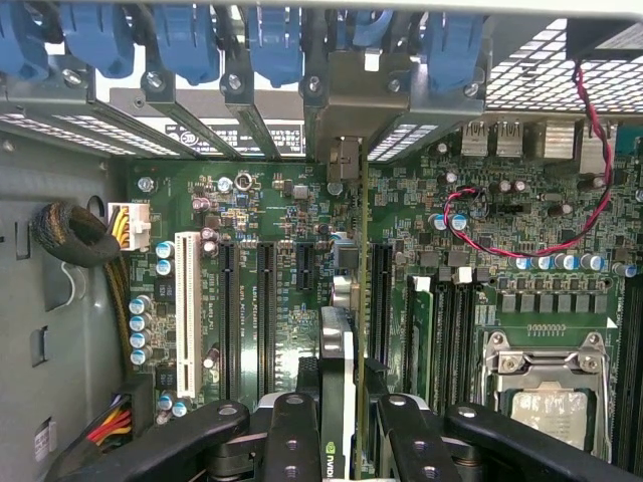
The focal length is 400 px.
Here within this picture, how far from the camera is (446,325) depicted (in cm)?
21.8

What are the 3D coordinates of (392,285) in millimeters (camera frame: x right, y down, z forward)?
(39, 22, 216)

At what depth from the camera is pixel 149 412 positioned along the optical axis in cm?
20.7

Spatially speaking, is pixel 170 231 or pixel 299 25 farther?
pixel 170 231

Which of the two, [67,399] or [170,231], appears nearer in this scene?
[67,399]

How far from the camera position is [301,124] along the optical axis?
0.134 metres

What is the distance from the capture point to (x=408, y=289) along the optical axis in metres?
0.217

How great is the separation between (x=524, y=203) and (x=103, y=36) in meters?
0.205

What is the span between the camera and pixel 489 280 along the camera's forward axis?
215 mm

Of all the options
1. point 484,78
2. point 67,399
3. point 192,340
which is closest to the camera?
point 484,78

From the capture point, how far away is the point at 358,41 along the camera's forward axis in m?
0.095

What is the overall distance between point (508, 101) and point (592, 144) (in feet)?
0.185

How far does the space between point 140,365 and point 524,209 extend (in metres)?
0.225

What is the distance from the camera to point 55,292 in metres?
0.163

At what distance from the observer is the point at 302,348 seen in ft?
0.715

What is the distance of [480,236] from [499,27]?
13.6 centimetres

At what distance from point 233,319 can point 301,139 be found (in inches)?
4.21

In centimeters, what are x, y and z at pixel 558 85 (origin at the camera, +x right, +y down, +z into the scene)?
(8.4, -5.7, 13.8)

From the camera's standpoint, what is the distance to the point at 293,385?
0.715 feet

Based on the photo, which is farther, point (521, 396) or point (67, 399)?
point (521, 396)

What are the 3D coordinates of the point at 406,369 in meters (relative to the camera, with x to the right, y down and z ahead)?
(0.048, 0.069, 0.219)

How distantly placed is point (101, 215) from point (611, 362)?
288 millimetres

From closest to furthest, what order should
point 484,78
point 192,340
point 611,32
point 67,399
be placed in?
point 611,32 → point 484,78 → point 67,399 → point 192,340
